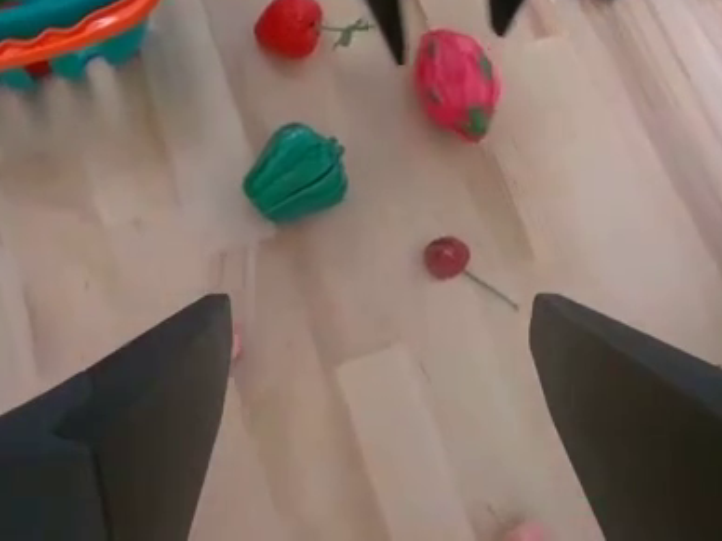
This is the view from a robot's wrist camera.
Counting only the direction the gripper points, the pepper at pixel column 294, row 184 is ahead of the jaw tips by 0.205 m.
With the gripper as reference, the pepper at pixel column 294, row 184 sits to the left.
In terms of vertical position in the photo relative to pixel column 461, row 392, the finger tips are further up.
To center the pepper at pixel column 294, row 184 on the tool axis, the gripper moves 0.032 m left and 0.044 m down.
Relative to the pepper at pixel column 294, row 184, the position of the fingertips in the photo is lower.
